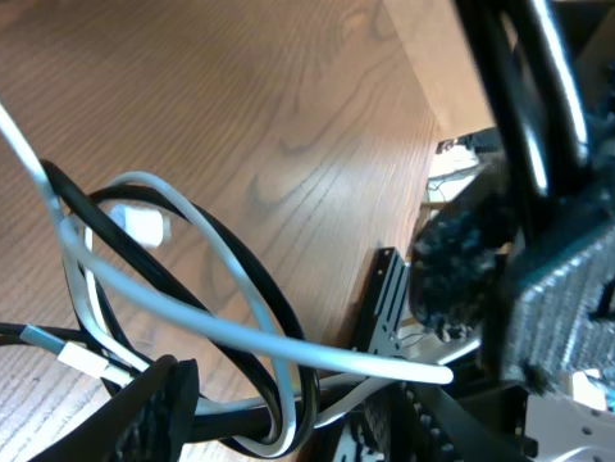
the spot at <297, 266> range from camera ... 406 mm
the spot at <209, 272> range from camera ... 317 mm
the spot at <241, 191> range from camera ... 357 mm
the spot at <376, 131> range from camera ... 580 mm
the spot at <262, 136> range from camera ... 388 mm
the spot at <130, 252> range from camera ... 100 mm
